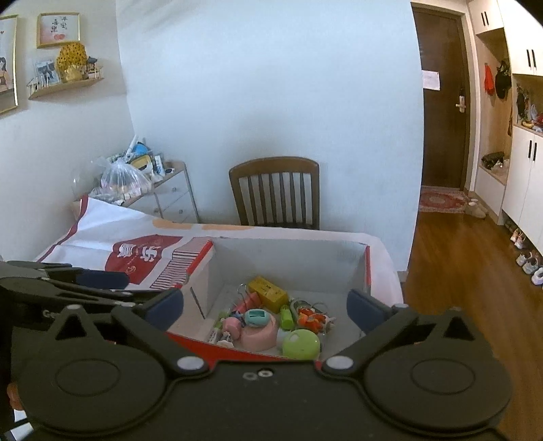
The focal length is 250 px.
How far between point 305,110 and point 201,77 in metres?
0.58

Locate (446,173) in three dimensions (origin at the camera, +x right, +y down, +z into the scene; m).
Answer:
(2.080, -0.678, 2.319)

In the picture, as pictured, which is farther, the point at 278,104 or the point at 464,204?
the point at 464,204

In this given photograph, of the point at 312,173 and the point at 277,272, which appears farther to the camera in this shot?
the point at 312,173

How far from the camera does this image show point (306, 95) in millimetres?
1051

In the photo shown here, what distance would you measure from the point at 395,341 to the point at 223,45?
1377 mm

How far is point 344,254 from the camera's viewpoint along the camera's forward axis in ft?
1.32

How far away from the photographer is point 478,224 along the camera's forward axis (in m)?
1.79

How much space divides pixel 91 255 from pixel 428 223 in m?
2.41

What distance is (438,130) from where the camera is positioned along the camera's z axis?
2120 mm

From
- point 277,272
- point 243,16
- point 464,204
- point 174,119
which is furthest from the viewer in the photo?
point 464,204

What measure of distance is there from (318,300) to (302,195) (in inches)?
36.14

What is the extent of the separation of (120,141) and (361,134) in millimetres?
1361

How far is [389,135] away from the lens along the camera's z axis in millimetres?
1033

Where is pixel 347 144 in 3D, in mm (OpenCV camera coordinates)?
(391, -419, 1120)

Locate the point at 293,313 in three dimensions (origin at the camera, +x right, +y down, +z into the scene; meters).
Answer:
(0.045, 0.135, 0.403)

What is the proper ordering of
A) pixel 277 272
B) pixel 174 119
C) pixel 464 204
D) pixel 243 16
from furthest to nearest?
pixel 464 204, pixel 174 119, pixel 243 16, pixel 277 272

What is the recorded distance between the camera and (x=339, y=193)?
4.128 ft

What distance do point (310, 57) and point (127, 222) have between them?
1065 millimetres

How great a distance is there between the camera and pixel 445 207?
2073 millimetres

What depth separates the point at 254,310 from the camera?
1.254 feet

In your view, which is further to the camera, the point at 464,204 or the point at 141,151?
the point at 464,204

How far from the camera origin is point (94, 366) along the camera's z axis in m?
0.05
